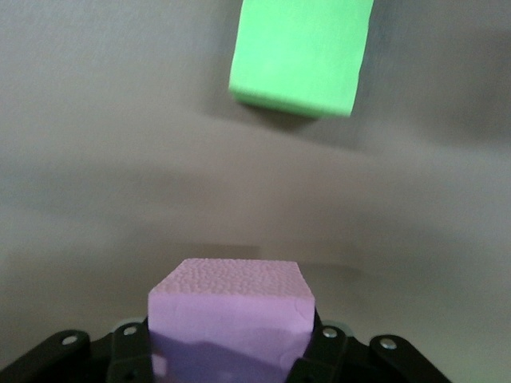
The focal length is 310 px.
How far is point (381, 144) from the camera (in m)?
0.206
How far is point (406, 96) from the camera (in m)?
0.200
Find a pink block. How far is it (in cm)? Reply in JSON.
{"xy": [231, 321], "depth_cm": 10.7}
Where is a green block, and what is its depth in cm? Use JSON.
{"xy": [297, 61], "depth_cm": 15.0}
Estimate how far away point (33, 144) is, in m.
0.205
